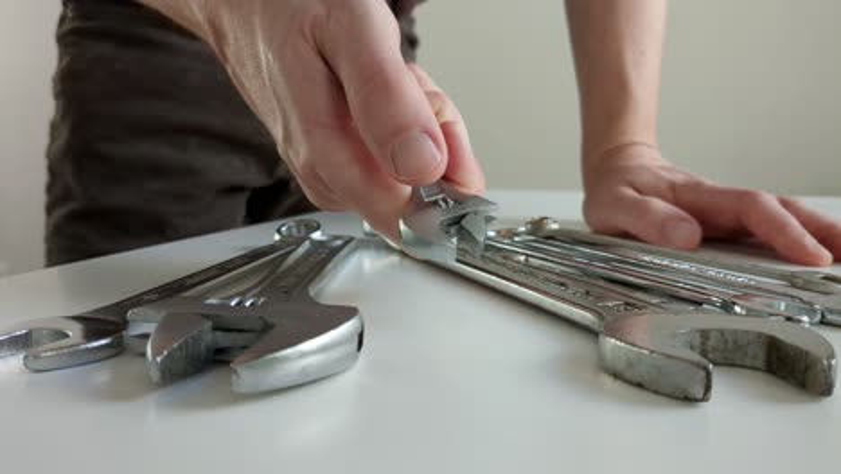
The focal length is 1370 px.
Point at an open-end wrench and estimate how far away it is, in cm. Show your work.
Pixel: (658, 331)
Endpoints: (435, 263), (834, 381)
Size in pixels = sqrt((834 - 435)^2 + (381 - 263)^2) = 416 px
Physical size: about 11.0 cm
Distance = focal length * physical size / size in pixels = 1370 * 11.0 / 416 = 36.2 cm
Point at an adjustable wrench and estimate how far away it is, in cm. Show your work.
Pixel: (259, 325)
Endpoints: (146, 352), (354, 307)
Size in pixels = sqrt((354 - 146)^2 + (352 - 307)^2) = 213 px
Physical size: about 5.6 cm
Distance = focal length * physical size / size in pixels = 1370 * 5.6 / 213 = 36.0 cm
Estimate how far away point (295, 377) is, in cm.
34.8
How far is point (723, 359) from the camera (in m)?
0.36
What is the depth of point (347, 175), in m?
0.40
